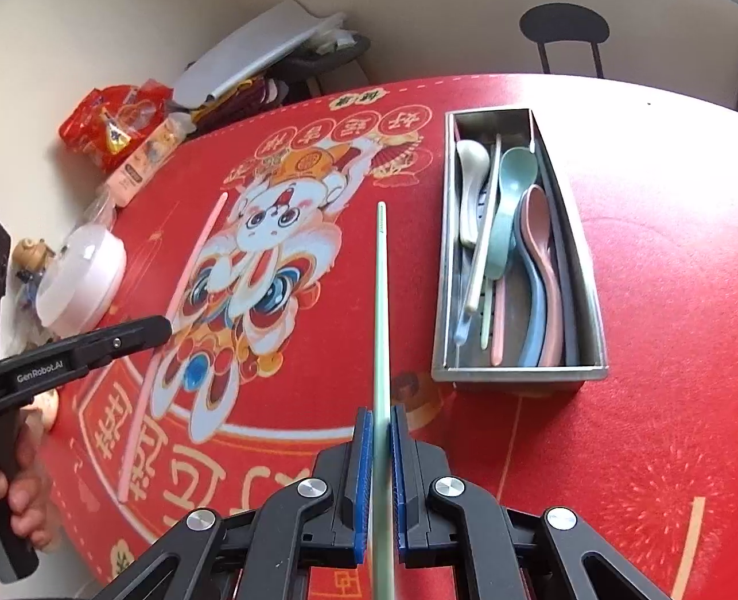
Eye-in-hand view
Can you measure the pink chopstick at (187,270) to the steel utensil tray at (595,310)?
a. 658mm b. 284mm c. 432mm
Answer: c.
I need to know which of the steel utensil tray at (595,310) and the pink chopstick at (187,270) is farther from the camera.
a. the steel utensil tray b. the pink chopstick
Answer: b.
From where this photo was taken, how far away is the red printed mat at (673,275)?
a. 196mm b. 421mm
Answer: a.
How far is the white lidded bowl at (85,278) from me, looking through this camera?
a. 205mm b. 407mm c. 103mm
Answer: b.
Which is closer to where the photo was taken from, the spot at pixel (513,336) or the spot at pixel (414,495)?
a. the spot at pixel (513,336) b. the spot at pixel (414,495)
Answer: b.
Kindly provide the distance between the red printed mat at (673,275) and the spot at pixel (414,495).
a. 261mm b. 181mm c. 377mm d. 543mm
Answer: a.
